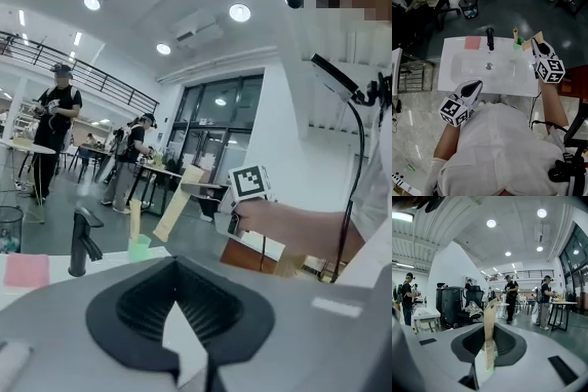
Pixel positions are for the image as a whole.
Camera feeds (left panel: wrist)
Input: How far away does the toothbrush at (172,206) sit from the point where this was shot?
Output: 40 centimeters
Input: What's the spatial distance between the cup at (142,249) and the toothbrush at (172,206)?
Output: 17 centimeters
Input: camera-to-point (180,46) minus camera-to-cup at (142,249)?
Output: 364 centimeters
Input: For this image, determine the depth of point (136,239).
Output: 43 centimeters
Input: Which one is less deep in the scene, point (63,159) or point (212,69)?
Output: point (63,159)
Input: Tell me how much more distant point (79,134) is than point (308,136).
Output: 150 centimeters
Input: From where this photo was taken, how far away is point (199,241)?
Output: 213 centimeters
